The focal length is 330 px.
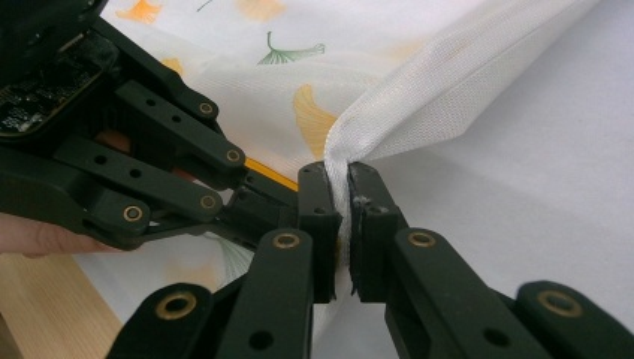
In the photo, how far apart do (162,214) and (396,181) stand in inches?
3.99

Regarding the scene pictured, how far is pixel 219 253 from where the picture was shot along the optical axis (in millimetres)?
173

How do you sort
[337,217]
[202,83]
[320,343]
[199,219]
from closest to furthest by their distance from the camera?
[337,217] < [199,219] < [320,343] < [202,83]

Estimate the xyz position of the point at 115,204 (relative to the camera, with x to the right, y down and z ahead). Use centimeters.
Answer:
(-6.1, 0.7, 9.9)

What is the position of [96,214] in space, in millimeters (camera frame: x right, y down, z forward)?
(-66, 10, 97)

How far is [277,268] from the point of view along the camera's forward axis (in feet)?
0.208

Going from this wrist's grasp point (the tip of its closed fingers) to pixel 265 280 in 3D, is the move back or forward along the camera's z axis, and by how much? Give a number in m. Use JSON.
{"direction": "back", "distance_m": 0.052}

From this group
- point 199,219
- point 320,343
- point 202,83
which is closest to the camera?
point 199,219

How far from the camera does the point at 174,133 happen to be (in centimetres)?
12.5

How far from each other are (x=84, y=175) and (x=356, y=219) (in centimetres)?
8.2

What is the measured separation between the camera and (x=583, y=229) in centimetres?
12.4

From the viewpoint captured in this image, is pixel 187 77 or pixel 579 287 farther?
pixel 187 77

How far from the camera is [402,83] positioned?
0.380 feet

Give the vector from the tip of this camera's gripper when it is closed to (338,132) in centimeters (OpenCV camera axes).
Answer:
(-0.1, -2.5, 0.2)

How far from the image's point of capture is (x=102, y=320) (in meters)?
0.192

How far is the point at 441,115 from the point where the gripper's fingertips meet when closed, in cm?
5.3

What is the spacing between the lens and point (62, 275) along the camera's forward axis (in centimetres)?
21.5

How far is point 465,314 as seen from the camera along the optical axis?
0.169ft

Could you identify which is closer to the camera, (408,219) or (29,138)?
(29,138)

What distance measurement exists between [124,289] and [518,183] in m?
0.213

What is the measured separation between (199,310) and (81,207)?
65 mm

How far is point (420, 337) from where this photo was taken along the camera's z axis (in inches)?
2.67

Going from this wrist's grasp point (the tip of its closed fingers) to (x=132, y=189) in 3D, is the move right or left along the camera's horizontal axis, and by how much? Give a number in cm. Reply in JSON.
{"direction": "left", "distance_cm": 6.7}

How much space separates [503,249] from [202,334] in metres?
0.122

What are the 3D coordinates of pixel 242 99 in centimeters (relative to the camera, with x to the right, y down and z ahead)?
(-4.5, -5.0, 20.0)

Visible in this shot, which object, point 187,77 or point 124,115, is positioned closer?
point 124,115
